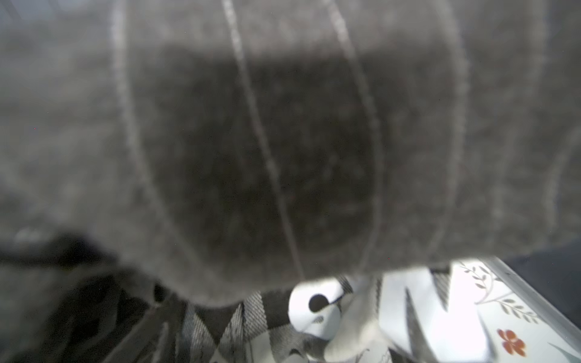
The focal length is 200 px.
The depth at the point at x=391, y=276 is 8 cm.
Between the point at x=138, y=312 and the point at x=488, y=276, the one more in the foreground is the point at x=138, y=312.
Looking at the point at x=154, y=325 and the point at x=487, y=294, the one further back is the point at x=487, y=294.
The point at x=472, y=265 lies at roughly 20 cm from the camera.
The distance from the point at x=154, y=325 to the point at x=385, y=288 is 9 cm.
The vector from the point at x=391, y=276 to the point at x=487, y=294 has a length of 19 cm.
